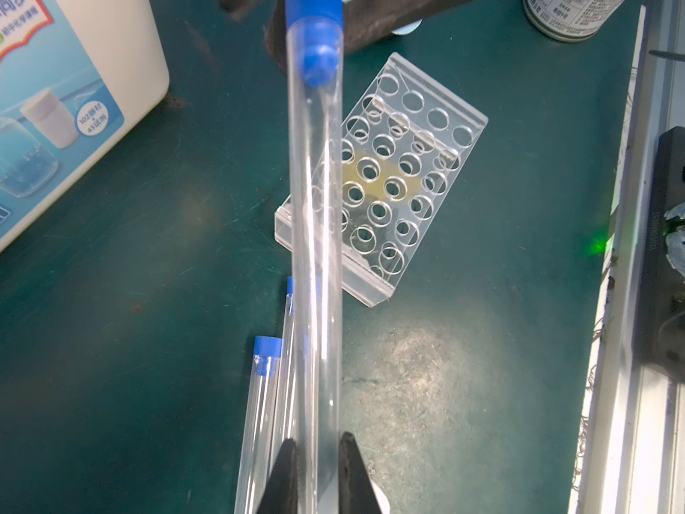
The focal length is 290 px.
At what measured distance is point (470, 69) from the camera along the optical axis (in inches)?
10.02

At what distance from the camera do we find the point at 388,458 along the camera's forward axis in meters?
0.160

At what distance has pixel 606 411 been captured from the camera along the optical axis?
0.200m

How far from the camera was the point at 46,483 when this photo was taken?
11.8 centimetres

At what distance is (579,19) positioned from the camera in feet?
0.889

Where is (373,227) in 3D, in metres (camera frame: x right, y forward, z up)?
(0.016, 0.162, 0.014)

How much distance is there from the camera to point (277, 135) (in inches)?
7.86

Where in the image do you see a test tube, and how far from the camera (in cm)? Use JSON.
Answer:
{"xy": [316, 267], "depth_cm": 8.2}

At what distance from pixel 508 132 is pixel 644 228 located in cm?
12.2

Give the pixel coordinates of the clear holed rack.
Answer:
[411,147]

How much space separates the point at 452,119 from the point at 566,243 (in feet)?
0.402

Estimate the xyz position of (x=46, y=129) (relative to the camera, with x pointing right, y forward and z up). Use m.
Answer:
(-0.130, 0.118, 0.052)

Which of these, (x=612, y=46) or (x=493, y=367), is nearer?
(x=493, y=367)

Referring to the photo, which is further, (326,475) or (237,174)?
(237,174)

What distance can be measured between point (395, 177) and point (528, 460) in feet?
0.585

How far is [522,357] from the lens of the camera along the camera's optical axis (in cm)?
19.6

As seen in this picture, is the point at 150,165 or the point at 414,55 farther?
the point at 414,55

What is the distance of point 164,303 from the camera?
0.503ft

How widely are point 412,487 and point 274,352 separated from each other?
0.106 meters
